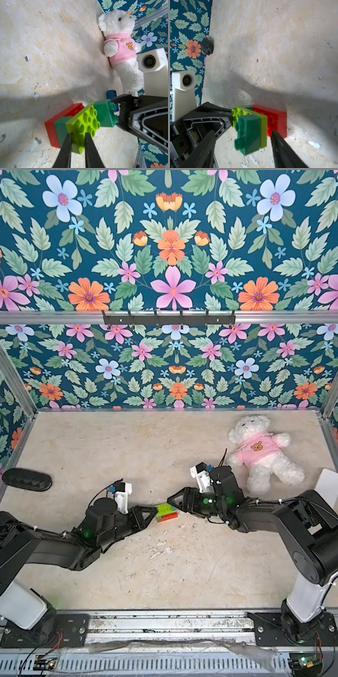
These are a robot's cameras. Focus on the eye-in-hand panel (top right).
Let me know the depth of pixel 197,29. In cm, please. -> Around 53.0 centimeters.
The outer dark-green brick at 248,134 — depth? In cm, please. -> 9.2 centimeters.
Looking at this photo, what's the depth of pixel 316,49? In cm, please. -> Roughly 11.4 centimeters from the viewpoint.
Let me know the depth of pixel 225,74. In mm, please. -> Close to 293 millimeters.
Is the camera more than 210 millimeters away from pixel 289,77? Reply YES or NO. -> NO
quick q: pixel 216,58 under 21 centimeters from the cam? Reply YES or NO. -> NO
